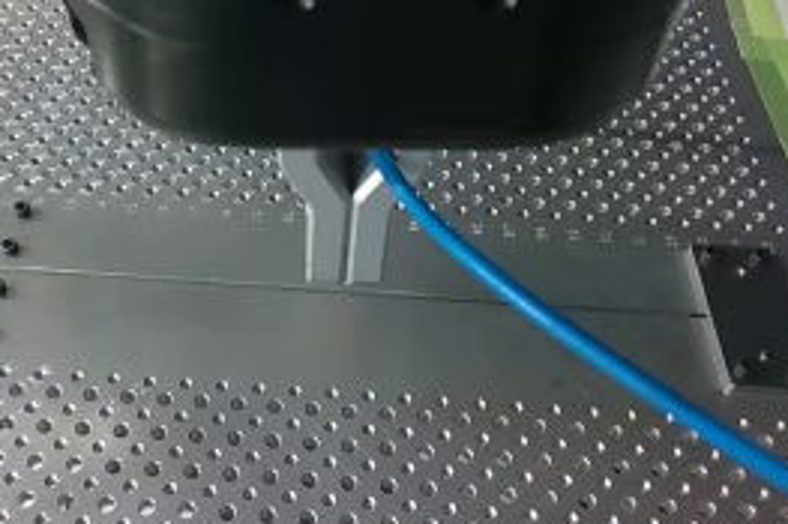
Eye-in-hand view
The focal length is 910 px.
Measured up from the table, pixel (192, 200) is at 0.0 inches.
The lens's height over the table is 17.3 inches.
